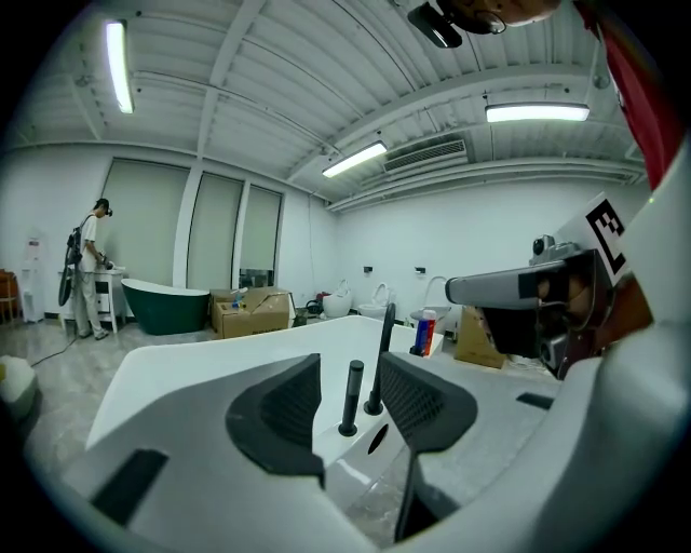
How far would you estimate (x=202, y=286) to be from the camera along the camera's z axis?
94.10 inches

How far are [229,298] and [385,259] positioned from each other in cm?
290.1

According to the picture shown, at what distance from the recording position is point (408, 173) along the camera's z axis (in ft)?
8.092

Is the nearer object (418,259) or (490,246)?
(490,246)

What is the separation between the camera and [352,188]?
3.700 metres

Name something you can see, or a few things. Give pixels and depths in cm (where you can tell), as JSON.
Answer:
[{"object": "black tap knob", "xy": [351, 396], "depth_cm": 29.0}, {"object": "green tub", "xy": [163, 304]}]

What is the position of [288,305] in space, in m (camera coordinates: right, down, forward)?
(-0.709, 0.363, 1.905)

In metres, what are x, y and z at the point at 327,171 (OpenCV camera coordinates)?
(-0.330, -1.781, 2.497)

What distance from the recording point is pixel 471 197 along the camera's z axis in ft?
7.449

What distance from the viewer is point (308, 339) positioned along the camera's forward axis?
39.83 inches

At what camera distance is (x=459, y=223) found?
2.434 meters

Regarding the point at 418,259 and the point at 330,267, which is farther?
the point at 330,267

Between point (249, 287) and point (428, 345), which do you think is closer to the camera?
point (428, 345)

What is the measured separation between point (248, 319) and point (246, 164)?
9.240ft

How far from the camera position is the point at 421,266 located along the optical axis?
287.7 cm

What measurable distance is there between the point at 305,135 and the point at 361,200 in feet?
5.848

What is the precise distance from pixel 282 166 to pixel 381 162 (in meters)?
1.967

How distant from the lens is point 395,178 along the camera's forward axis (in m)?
2.683
